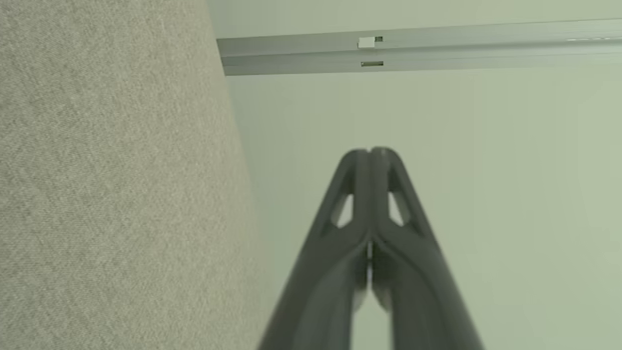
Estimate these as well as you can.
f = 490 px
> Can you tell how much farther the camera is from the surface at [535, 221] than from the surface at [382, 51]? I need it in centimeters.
15.2 cm
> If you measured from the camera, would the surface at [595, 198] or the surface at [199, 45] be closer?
the surface at [199, 45]
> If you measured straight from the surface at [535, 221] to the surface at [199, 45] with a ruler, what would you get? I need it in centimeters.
72.8 cm
